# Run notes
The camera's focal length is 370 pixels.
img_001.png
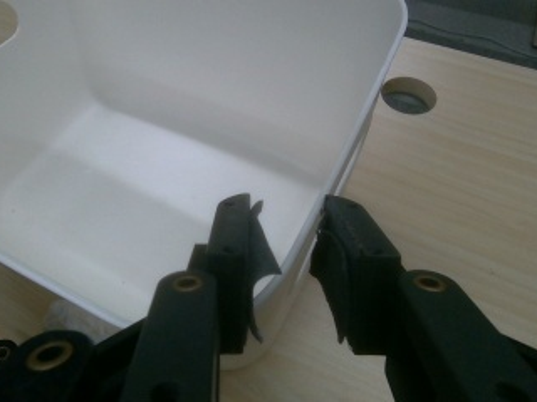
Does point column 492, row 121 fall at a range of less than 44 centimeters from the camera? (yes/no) yes
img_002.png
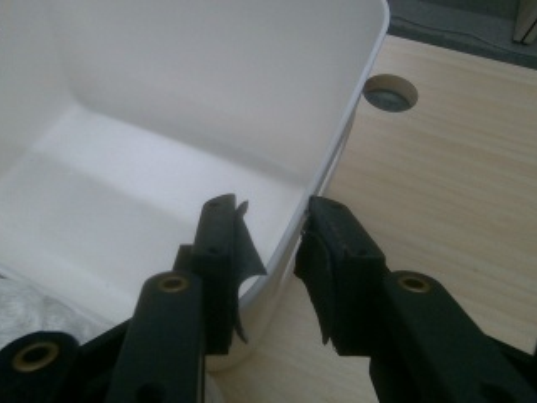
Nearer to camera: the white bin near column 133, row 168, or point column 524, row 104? the white bin near column 133, row 168
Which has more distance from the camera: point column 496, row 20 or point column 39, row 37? point column 496, row 20
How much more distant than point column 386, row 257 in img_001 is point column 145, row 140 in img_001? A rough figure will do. roughly 23 centimeters
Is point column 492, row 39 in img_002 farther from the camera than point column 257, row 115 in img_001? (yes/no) yes
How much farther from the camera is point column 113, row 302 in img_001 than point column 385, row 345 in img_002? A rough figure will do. 16 centimeters
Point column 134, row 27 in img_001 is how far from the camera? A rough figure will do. roughly 26 centimeters
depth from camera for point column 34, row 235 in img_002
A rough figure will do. roughly 25 centimeters
